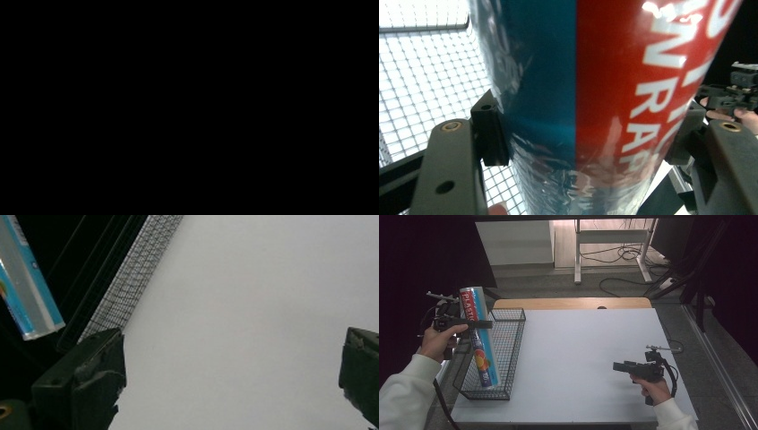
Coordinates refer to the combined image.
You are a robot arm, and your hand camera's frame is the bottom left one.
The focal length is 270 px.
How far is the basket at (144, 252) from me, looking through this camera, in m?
0.541 m
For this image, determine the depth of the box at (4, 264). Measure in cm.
36.6 cm
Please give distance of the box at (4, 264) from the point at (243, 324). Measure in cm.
31.6 cm
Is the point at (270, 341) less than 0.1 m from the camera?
no
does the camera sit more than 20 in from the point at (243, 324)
no
